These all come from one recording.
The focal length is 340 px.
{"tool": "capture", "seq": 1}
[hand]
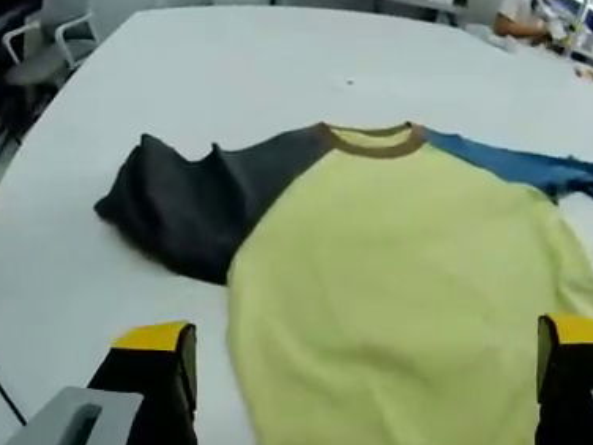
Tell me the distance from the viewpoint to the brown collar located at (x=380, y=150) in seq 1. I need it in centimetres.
35.3
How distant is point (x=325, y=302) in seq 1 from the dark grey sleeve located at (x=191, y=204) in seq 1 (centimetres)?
12.8
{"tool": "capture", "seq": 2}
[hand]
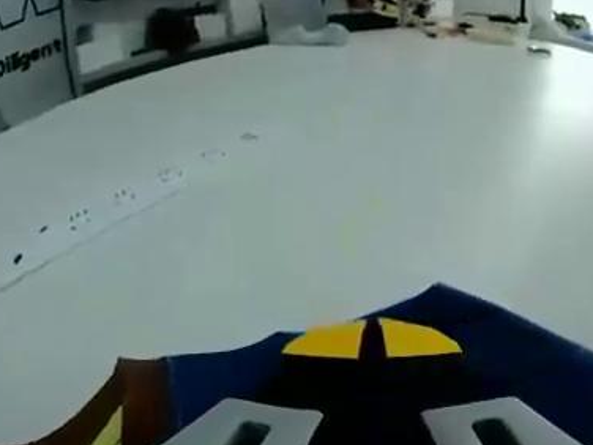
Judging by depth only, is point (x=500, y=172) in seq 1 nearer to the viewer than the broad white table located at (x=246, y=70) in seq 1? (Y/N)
Y
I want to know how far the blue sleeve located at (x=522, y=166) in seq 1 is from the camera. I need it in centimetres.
35.0
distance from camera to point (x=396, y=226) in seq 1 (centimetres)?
27.8
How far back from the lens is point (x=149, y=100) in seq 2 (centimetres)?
47.3
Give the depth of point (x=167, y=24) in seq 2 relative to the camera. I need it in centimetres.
166.7
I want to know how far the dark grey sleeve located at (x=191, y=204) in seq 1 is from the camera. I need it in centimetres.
26.0
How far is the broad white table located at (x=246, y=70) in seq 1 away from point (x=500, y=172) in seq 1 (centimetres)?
40.1
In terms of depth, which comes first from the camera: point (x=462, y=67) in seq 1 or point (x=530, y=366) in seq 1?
point (x=530, y=366) in seq 1
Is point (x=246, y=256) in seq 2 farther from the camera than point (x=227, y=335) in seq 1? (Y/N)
N
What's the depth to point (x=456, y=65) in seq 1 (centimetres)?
63.6
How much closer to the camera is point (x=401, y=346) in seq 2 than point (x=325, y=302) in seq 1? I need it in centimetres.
14.1
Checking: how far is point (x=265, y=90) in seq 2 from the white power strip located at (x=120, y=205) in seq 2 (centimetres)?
28.0
